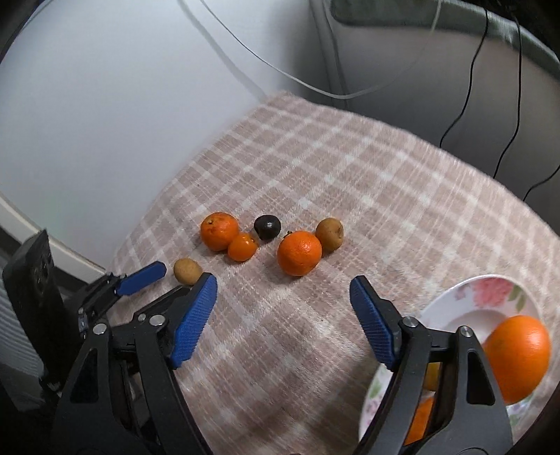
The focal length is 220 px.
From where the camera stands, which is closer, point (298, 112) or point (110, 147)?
point (110, 147)

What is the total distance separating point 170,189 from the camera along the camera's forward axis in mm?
297

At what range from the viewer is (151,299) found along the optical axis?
0.206 meters

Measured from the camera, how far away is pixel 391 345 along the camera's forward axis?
6.1 cm

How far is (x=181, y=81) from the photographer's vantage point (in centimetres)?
23.9

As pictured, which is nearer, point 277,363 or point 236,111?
point 277,363

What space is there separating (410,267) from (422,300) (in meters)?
0.031

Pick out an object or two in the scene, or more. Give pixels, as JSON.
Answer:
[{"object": "black phone", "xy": [35, 280]}, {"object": "floral plate", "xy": [490, 290]}]

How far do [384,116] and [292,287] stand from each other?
40.5cm

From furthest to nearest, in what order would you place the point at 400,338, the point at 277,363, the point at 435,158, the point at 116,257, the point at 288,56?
the point at 288,56 → the point at 116,257 → the point at 435,158 → the point at 277,363 → the point at 400,338

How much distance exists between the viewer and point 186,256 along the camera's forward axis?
0.737ft

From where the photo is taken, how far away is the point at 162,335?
6.5 centimetres

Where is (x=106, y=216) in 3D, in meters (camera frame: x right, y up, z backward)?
(-0.280, 0.008, -0.260)

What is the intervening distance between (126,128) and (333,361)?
357 millimetres

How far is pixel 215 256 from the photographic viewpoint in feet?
0.704

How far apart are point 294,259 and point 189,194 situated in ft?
0.626

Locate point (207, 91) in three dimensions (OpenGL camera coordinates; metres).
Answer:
(-0.115, 0.200, -0.275)

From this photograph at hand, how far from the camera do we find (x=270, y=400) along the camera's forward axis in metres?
0.129
